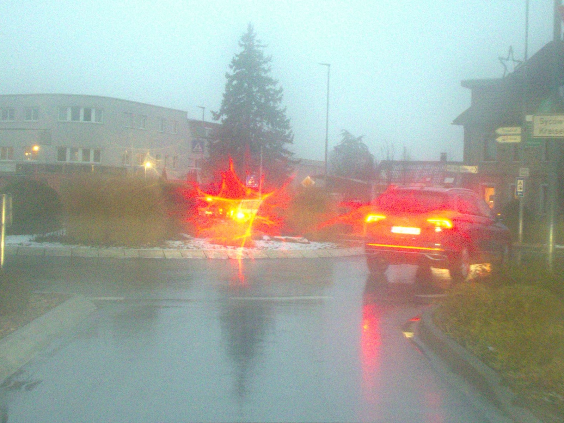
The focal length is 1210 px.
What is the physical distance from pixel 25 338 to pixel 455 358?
3.94 metres

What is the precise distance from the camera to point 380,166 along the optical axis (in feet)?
201

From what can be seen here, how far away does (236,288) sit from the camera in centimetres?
2572

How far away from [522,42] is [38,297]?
654 centimetres

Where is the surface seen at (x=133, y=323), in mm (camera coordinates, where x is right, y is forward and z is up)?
(-3021, 24580, -2262)

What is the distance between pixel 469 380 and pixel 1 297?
510cm

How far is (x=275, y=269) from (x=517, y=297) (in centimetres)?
1303

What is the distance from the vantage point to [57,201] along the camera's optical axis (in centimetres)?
2575

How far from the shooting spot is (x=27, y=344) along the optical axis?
423 inches

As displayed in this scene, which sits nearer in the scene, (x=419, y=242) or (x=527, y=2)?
(x=527, y=2)

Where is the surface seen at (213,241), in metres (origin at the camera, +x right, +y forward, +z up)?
(-1.44, 25.24, -0.62)

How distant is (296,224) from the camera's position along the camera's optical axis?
2852cm

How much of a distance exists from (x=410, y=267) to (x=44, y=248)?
23.4 feet

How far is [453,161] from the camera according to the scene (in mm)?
44742

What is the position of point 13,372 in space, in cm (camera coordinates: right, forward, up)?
(-211, 949, -126)

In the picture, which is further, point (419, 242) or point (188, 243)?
point (188, 243)

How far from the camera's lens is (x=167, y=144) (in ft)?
249

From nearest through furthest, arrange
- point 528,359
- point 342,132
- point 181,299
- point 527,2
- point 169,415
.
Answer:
1. point 169,415
2. point 528,359
3. point 527,2
4. point 181,299
5. point 342,132

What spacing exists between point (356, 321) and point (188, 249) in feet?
15.0

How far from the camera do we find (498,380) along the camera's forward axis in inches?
369

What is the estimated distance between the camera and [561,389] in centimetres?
896

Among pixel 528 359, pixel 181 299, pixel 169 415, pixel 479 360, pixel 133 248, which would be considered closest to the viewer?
pixel 169 415

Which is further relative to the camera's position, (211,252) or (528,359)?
(211,252)
